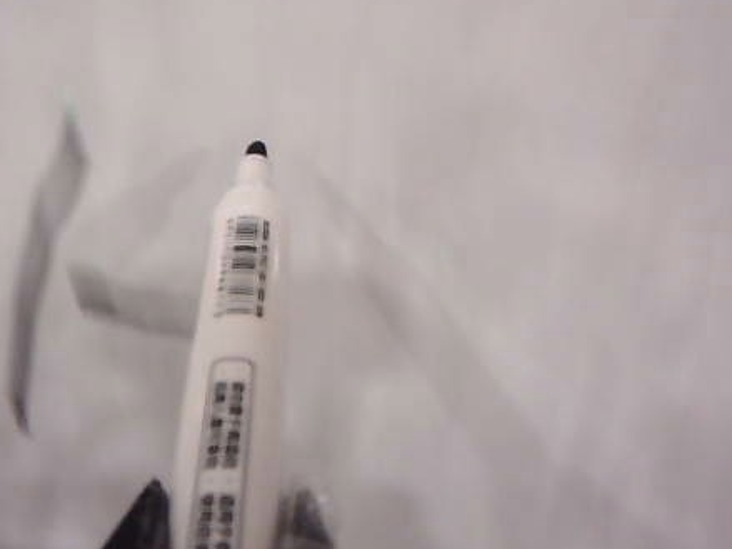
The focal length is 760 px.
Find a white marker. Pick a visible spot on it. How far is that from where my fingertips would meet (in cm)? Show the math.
Where the fingertips would meet: at (218, 511), depth ≈ 9.6 cm
White marker: at (225, 476), depth ≈ 9.4 cm
Forward = object depth − fingertip depth = 9.4 − 9.6 = -0.2 cm
Right of the fingertips ≈ 0.1 cm
Down from the fingertips ≈ -0.5 cm
Distance = √(forward² + right² + down²) = √((-0.2)² + 0.1² + (-0.5)²) = 0.5 cm
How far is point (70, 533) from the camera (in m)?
0.230
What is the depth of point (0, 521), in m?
0.231
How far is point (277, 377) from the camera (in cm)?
11.1
